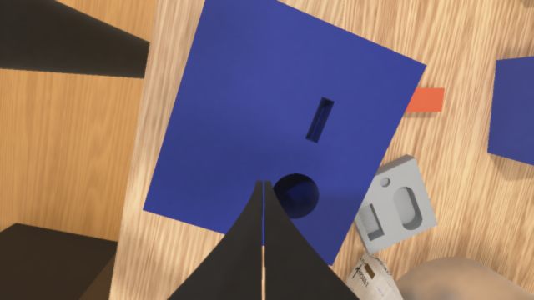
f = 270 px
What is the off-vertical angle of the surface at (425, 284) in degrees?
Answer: 7°
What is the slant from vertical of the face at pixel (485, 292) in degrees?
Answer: 7°
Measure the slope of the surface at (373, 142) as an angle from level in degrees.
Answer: 0°
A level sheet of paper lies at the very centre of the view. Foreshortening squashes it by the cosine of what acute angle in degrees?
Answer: 14°
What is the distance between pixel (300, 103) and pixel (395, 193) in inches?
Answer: 7 inches
